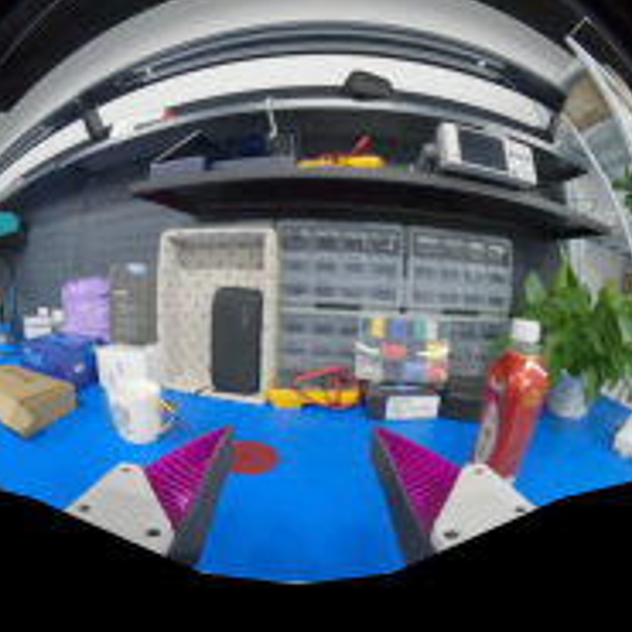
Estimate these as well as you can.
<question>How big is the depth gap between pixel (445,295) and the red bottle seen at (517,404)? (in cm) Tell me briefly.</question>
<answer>44.2 cm.</answer>
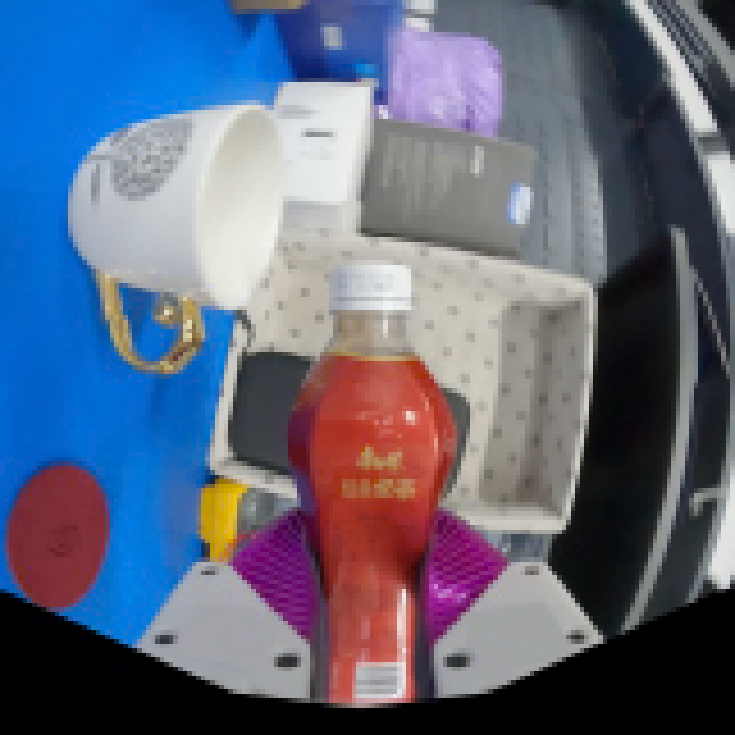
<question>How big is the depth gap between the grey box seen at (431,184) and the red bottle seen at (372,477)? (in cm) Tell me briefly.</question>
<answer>33.2 cm.</answer>
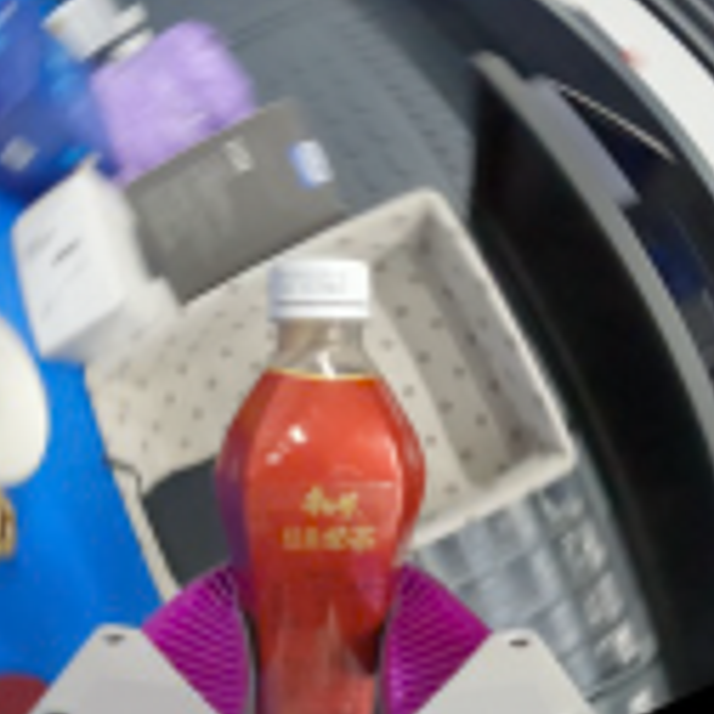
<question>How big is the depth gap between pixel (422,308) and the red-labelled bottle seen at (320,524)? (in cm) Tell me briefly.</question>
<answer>38.1 cm.</answer>
